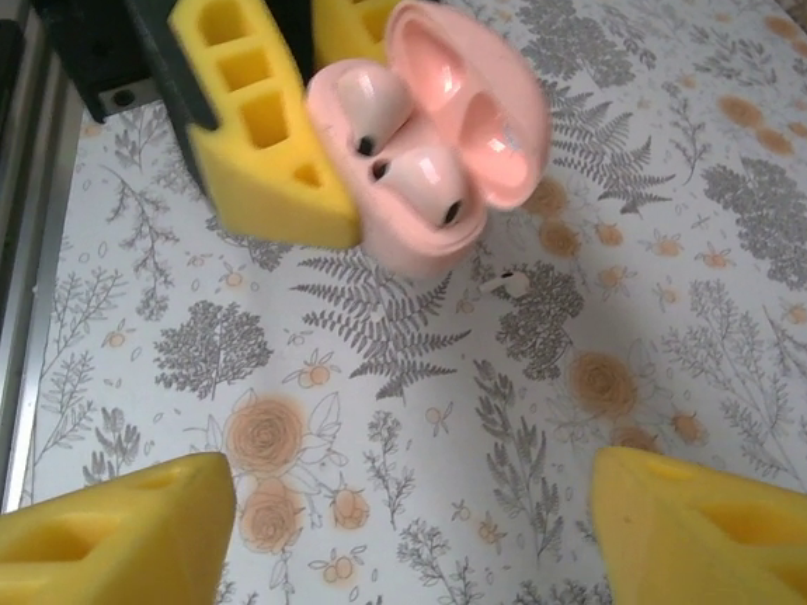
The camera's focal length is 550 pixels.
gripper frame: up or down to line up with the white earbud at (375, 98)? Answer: up
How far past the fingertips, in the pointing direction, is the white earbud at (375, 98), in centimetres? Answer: 3.8
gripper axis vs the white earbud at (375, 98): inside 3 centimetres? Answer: no
